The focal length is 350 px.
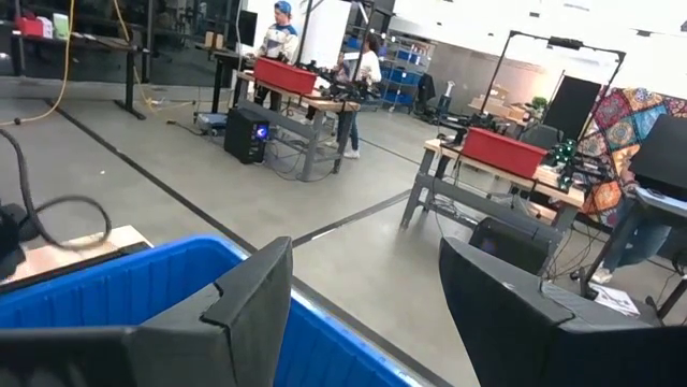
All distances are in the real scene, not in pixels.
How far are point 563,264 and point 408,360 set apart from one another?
2.132 metres

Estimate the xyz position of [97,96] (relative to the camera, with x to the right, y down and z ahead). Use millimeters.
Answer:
(-3318, -1290, 4703)

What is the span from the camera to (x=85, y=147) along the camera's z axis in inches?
127.87

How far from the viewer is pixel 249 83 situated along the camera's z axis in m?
4.184

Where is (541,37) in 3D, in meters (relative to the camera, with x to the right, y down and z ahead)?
(1.945, -1.495, 3.360)

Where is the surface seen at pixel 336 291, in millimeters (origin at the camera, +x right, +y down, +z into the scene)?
(-31, 654, 2280)

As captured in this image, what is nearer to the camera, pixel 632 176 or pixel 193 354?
pixel 193 354

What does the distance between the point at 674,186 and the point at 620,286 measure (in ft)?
3.576

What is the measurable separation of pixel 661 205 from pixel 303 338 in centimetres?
272.9

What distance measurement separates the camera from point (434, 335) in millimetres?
2110

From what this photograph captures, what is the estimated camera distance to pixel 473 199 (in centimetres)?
287.2

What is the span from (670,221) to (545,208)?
0.788 m

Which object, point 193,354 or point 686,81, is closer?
point 193,354

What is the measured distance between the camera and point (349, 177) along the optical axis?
4.175 m

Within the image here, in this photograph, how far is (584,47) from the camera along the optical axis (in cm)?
310.3

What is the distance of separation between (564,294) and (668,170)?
322.5 centimetres

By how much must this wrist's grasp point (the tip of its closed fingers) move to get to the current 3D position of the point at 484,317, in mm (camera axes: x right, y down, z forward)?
(23, 11, -27)

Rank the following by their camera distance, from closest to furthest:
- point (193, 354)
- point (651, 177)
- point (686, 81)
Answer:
point (193, 354), point (651, 177), point (686, 81)

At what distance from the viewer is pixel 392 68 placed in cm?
576.2

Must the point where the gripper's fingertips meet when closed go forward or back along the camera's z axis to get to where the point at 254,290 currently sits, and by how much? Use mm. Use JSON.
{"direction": "back", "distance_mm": 40}

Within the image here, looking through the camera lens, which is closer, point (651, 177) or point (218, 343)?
point (218, 343)

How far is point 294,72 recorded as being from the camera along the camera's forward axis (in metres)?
3.424

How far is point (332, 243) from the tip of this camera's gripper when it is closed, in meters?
2.715

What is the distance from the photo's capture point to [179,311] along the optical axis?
2.44 inches

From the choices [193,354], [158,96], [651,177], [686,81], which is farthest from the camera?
[158,96]

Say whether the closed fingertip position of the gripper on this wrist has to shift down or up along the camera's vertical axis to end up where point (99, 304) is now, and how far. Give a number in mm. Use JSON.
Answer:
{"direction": "down", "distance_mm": 162}

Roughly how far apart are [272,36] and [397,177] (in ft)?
7.377
